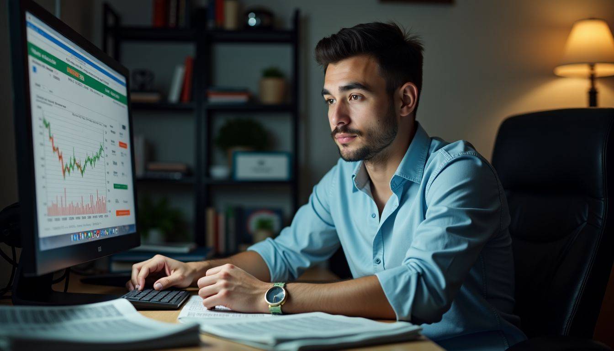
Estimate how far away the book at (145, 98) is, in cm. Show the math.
Edge pixels: (130, 97), (161, 97)
Real size ≈ 17.6 cm
Apparent size = 161 - 130 = 31 px
Focal length ≈ 500 px
Depth = focal length · real size / apparent size = 500 · 17.6 / 31 = 283.9 cm
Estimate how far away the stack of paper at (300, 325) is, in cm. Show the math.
Edge pixels: (180, 310), (413, 339)
Real size ≈ 34.8 cm
Apparent size = √((413 - 180)² + (339 - 310)²) = 235 px
Depth = focal length · real size / apparent size = 500 · 34.8 / 235 = 74.0 cm
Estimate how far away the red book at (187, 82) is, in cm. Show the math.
Edge pixels: (189, 55), (185, 102)
Real size ≈ 26.8 cm
Apparent size = √((189 - 185)² + (102 - 55)²) = 47 px
Depth = focal length · real size / apparent size = 500 · 26.8 / 47 = 285.1 cm
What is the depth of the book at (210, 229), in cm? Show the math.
Edge pixels: (213, 207), (213, 251)
Real size ≈ 24.7 cm
Apparent size = 251 - 207 = 44 px
Depth = focal length · real size / apparent size = 500 · 24.7 / 44 = 280.7 cm
